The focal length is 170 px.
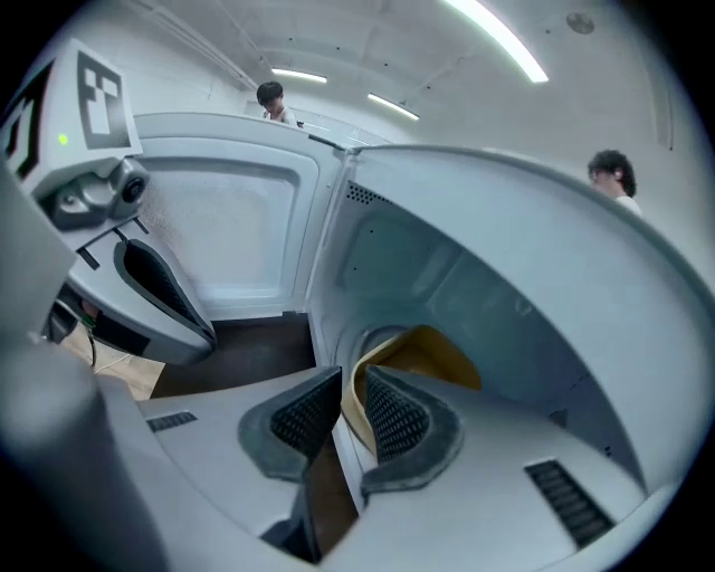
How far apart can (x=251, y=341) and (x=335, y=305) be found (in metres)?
0.135

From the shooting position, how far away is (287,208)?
16.6 cm

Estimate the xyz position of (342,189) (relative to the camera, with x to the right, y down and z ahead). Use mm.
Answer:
(-13, -99, 162)

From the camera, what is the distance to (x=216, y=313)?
193 millimetres

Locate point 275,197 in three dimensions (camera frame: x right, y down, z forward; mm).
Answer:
(-82, -89, 153)

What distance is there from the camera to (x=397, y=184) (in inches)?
3.22

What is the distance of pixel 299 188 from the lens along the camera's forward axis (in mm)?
153

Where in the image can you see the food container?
(430, 352)

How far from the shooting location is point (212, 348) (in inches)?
3.72

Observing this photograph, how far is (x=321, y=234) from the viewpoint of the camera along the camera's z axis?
197mm

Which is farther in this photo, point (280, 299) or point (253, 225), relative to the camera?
point (280, 299)

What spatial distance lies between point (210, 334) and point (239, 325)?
0.145 metres

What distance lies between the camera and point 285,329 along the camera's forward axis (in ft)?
0.823

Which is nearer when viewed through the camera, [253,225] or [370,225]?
[253,225]

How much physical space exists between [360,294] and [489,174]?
255mm

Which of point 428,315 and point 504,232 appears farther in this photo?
point 428,315

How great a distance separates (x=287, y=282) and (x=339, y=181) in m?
0.145

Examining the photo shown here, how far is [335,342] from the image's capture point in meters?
0.210
